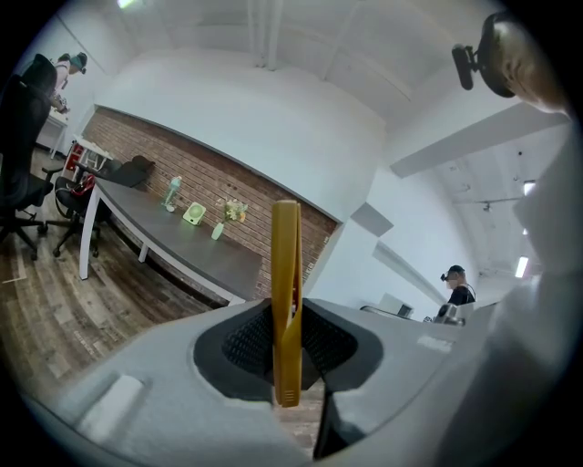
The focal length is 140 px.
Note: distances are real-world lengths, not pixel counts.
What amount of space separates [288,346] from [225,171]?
58.99 inches

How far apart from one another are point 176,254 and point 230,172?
106.7 centimetres

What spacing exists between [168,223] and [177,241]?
0.702 ft

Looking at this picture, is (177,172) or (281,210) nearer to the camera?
(281,210)

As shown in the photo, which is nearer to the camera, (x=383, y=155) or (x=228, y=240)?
(x=228, y=240)

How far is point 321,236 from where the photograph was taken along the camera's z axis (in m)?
1.393

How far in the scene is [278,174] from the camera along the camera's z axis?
3.916 feet

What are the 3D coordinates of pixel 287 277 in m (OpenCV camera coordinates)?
(-0.002, 0.032, 0.094)

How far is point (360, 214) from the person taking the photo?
1186 mm

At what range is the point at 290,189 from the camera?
122.1cm

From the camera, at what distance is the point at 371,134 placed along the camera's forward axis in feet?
4.476

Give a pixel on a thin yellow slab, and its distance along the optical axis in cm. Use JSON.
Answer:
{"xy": [287, 302], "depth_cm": 9.3}

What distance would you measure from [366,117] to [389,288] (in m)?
2.295

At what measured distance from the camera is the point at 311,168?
1.240m

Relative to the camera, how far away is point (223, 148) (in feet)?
3.639

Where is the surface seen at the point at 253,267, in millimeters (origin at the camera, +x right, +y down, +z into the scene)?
(-238, 232, 856)

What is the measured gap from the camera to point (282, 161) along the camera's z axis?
3.933ft
